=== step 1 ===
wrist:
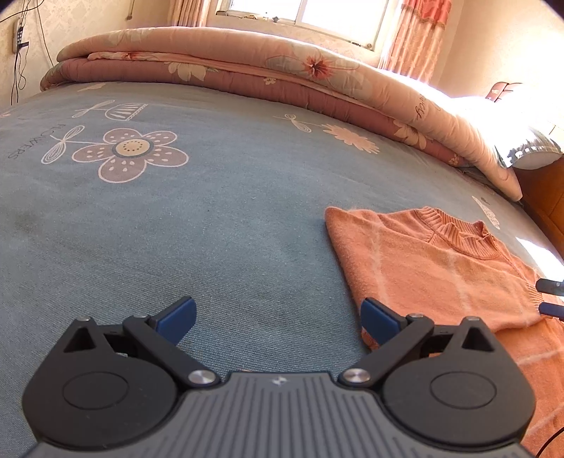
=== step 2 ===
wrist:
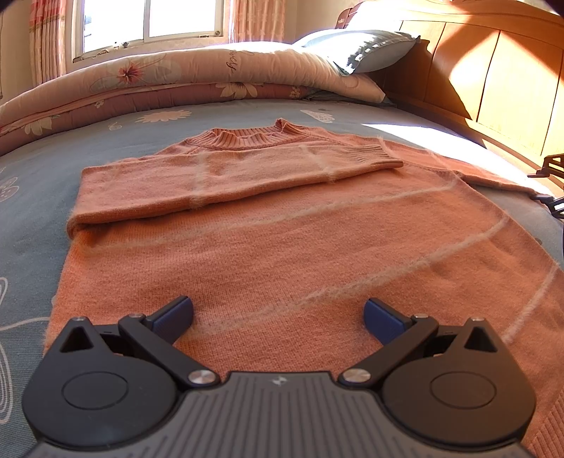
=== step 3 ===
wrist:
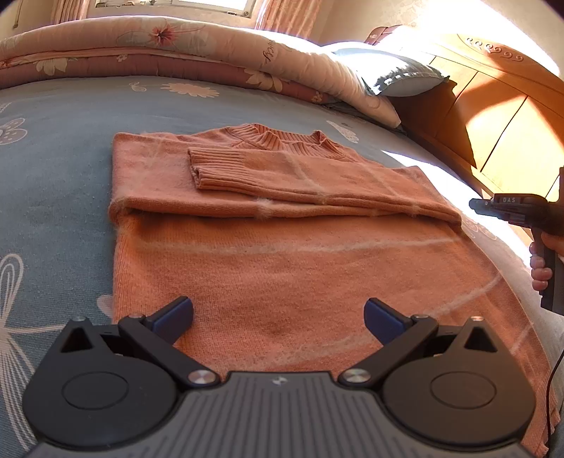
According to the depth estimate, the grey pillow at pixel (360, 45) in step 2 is 742 millimetres from the camera.
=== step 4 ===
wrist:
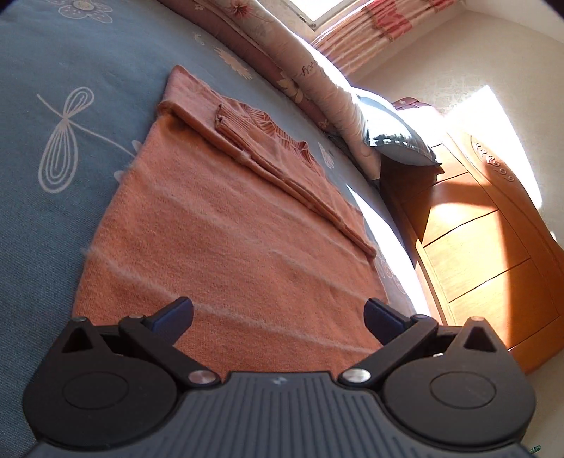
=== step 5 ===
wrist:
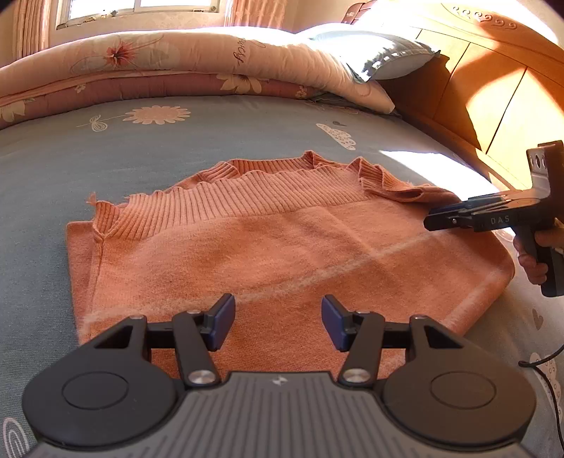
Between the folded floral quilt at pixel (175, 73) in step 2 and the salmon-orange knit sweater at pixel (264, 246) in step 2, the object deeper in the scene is the folded floral quilt.
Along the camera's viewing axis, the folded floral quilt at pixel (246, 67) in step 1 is 645 millimetres out.
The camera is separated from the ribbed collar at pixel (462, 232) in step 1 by 353 millimetres.
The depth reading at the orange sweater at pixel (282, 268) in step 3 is 194 millimetres.
